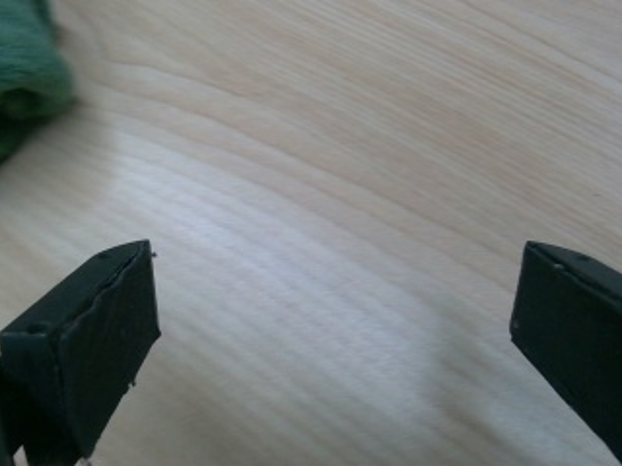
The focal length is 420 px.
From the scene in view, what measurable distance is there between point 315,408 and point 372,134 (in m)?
0.090

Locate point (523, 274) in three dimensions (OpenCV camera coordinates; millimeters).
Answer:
(45, 9, 91)

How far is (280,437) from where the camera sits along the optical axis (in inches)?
4.33

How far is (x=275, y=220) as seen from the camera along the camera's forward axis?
0.441 ft

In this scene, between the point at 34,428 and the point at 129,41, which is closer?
the point at 34,428

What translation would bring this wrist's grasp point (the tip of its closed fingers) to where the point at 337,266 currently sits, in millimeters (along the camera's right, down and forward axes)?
(3, 2, 15)

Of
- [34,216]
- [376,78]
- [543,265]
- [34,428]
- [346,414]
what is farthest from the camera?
[376,78]

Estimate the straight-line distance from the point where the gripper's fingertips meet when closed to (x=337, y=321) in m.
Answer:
0.019

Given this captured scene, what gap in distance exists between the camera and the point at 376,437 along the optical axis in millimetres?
110

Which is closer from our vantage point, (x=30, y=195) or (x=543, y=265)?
(x=543, y=265)

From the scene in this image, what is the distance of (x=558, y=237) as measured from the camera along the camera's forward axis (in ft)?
0.431

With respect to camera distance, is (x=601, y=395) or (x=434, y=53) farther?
(x=434, y=53)

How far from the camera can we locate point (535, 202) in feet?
0.446

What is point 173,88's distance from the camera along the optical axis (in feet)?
0.512

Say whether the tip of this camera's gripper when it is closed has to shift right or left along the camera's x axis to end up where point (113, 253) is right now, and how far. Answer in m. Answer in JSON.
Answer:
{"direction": "left", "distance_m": 0.045}

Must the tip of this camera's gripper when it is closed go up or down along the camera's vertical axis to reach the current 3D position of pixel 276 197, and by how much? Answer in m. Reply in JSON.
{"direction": "up", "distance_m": 0.020}

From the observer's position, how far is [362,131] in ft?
0.483

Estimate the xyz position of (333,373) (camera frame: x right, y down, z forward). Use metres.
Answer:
(0.006, 0.039, 0.116)

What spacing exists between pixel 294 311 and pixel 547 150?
0.100 meters

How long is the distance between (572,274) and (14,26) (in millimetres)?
162

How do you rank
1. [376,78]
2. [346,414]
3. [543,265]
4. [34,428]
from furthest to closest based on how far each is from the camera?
[376,78]
[346,414]
[543,265]
[34,428]

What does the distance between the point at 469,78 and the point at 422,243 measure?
0.226 feet

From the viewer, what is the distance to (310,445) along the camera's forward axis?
0.358 ft

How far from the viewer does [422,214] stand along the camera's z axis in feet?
0.442

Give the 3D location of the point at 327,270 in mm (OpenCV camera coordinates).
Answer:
(5, 11, 128)

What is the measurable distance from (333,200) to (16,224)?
10.4 cm

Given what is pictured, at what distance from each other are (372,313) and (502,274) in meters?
0.041
